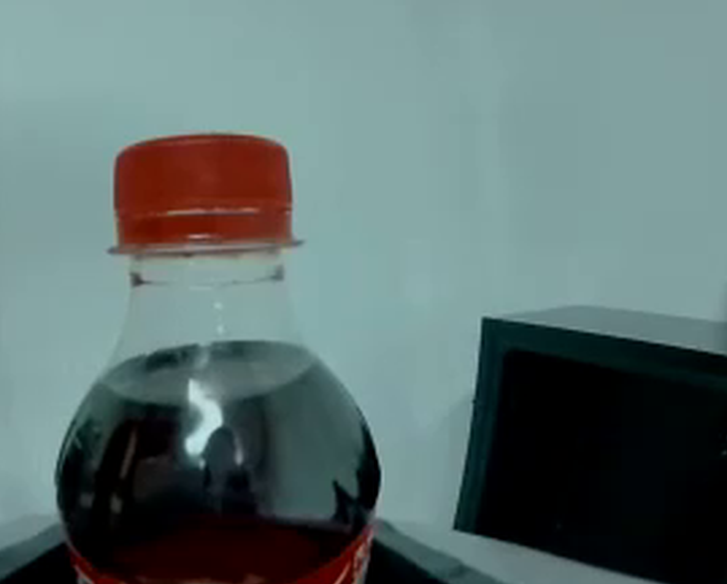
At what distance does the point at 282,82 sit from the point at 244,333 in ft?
2.53

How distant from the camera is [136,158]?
0.183 ft

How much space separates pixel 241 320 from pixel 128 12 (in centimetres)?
75.3

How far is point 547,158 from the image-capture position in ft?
2.77

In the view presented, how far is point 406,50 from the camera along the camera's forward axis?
0.91 m

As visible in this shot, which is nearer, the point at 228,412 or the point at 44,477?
the point at 228,412

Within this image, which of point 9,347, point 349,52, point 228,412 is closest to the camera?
point 228,412

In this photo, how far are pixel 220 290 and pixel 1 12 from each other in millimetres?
757

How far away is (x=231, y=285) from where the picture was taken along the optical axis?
0.190ft

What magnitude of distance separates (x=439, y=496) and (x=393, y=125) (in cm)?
83.9

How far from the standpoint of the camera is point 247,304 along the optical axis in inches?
2.37

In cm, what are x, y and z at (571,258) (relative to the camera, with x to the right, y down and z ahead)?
(41.5, -7.0, 82.6)

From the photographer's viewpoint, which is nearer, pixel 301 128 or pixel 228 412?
pixel 228 412

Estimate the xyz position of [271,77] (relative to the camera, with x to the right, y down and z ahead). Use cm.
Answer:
(-14.9, -39.6, 69.9)

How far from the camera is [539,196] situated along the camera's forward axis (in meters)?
0.86

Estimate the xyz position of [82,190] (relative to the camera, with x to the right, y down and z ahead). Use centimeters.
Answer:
(-40.1, -16.2, 49.9)

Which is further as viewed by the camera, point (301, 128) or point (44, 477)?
point (301, 128)

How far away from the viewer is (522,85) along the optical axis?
858 millimetres

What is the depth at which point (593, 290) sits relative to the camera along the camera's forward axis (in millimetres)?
798

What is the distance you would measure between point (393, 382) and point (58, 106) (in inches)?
31.77

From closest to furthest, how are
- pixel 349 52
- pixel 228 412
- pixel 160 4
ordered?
1. pixel 228 412
2. pixel 160 4
3. pixel 349 52

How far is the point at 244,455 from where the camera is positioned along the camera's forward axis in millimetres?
53

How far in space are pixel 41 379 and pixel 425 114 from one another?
0.94 m
